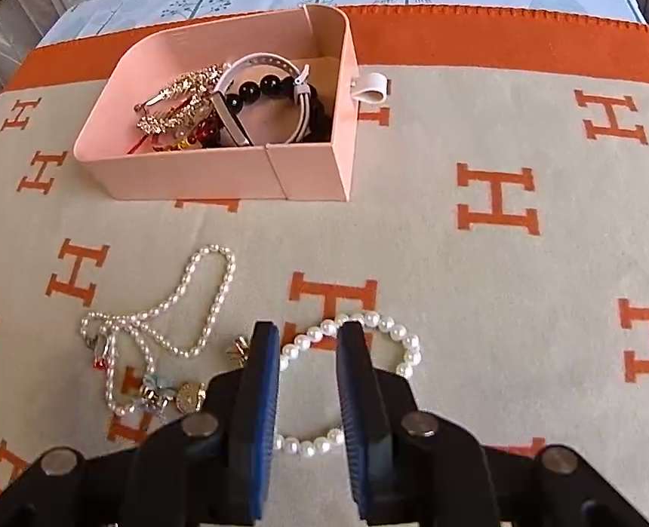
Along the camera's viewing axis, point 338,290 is 23.9 centimetres out.
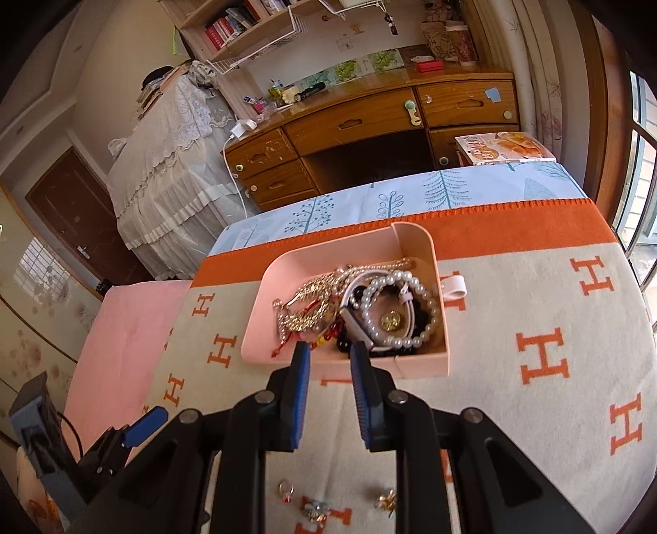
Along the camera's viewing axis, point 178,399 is 27.6 centimetres out.
